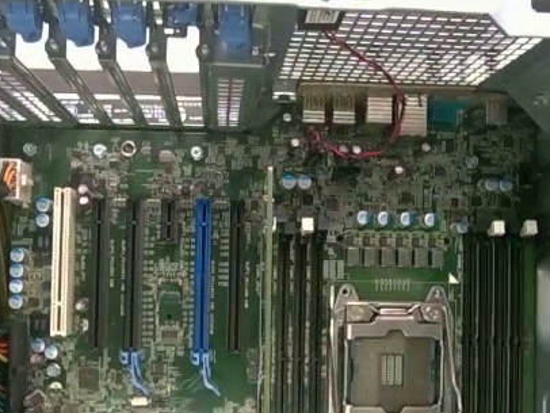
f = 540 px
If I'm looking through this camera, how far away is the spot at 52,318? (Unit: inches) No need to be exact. 11
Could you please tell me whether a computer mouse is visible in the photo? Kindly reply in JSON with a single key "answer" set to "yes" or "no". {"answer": "no"}
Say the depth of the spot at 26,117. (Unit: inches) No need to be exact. 12
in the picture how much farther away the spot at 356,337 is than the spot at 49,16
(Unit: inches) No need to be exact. 4
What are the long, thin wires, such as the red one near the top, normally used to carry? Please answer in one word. Electricity
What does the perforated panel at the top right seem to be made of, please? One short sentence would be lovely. It seems to be made of metal.
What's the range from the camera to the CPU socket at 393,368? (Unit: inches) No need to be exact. 13
